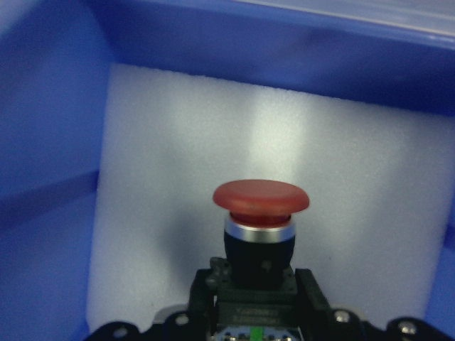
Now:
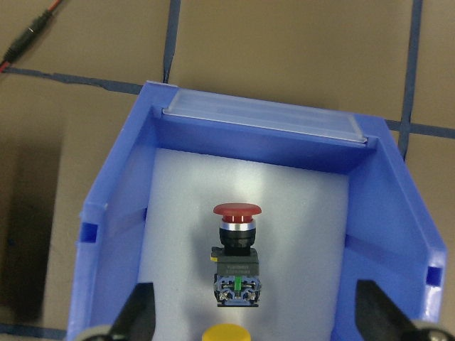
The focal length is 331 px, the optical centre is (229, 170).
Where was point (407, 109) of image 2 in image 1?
out of view
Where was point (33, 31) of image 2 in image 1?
out of view
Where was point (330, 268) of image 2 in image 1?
[415, 282]
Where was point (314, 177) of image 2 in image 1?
[399, 120]
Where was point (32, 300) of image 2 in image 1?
out of view
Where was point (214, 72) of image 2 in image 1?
out of view
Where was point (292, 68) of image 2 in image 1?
out of view
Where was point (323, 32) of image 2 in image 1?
out of view
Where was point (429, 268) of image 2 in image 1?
out of view
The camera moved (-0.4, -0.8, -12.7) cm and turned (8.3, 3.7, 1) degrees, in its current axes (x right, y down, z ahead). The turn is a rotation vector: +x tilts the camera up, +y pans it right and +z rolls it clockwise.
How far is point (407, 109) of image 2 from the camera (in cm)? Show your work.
Same point in image 1: out of view, so can't triangulate
Depth ~ 32.5 cm
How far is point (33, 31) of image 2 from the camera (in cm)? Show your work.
Same point in image 1: out of view, so can't triangulate
Depth ~ 30.9 cm
